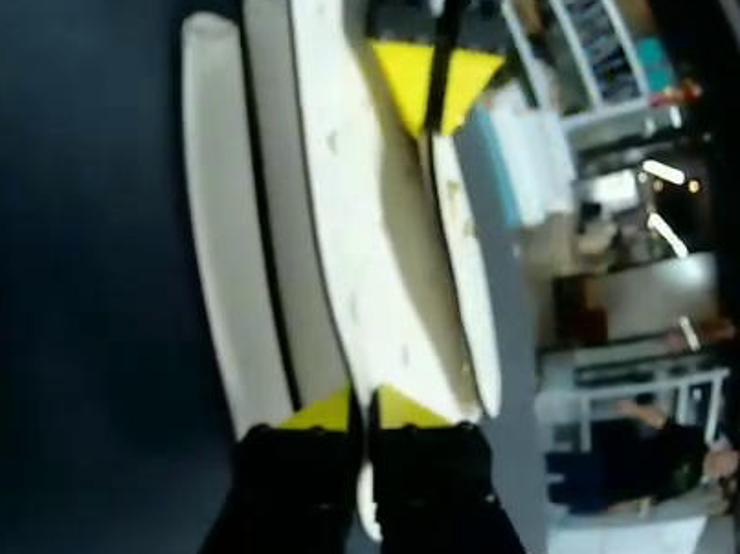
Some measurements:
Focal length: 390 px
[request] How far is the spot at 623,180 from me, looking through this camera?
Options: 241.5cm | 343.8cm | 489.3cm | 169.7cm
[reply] 343.8cm
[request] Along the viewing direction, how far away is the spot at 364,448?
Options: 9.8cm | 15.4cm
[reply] 9.8cm
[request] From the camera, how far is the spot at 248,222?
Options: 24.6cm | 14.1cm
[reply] 14.1cm
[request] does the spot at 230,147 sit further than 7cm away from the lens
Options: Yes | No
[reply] Yes
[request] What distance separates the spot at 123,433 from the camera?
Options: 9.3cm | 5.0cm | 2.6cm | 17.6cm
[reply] 9.3cm
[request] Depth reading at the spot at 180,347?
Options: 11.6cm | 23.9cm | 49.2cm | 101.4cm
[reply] 11.6cm
